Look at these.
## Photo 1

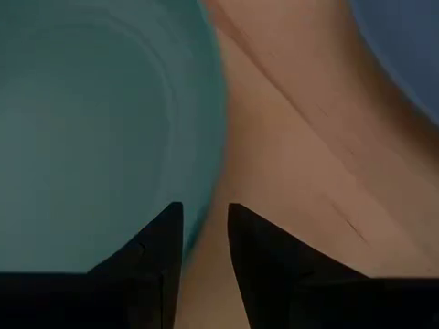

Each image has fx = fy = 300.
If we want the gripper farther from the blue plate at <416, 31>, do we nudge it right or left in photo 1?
left
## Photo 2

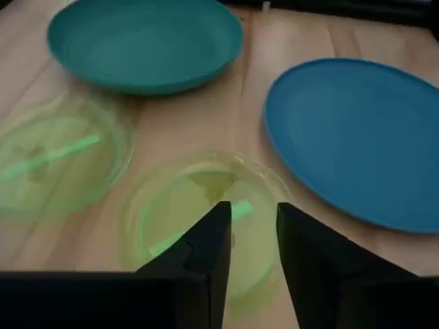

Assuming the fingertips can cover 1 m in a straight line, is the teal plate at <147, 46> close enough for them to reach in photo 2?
yes
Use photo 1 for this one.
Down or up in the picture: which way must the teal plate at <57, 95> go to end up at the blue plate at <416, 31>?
up
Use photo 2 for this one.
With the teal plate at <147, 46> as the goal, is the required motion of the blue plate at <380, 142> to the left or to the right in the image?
left
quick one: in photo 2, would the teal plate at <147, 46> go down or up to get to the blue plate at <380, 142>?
down
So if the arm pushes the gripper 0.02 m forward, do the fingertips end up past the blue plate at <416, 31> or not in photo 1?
no
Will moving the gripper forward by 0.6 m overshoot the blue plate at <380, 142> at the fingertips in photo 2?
yes
